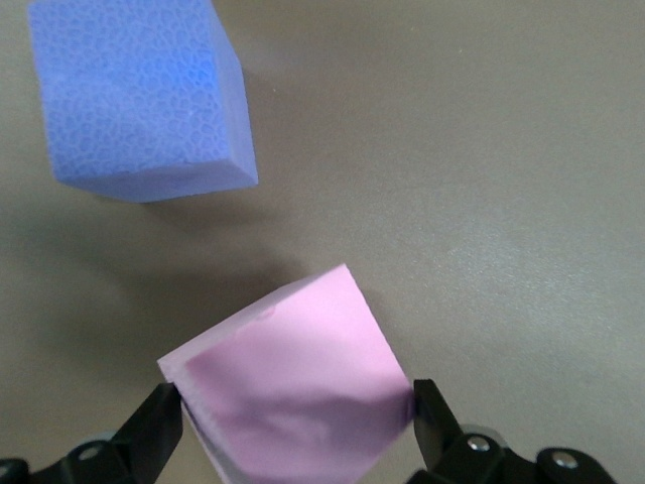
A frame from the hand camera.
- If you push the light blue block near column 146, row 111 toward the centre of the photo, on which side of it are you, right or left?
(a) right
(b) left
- (b)
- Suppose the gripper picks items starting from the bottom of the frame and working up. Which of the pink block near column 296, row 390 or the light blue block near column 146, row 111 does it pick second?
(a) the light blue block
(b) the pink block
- (a)
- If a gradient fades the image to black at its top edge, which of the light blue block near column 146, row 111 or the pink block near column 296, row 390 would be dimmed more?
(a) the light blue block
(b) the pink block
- (a)
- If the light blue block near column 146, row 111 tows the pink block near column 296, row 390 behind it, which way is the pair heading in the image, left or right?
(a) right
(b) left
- (b)
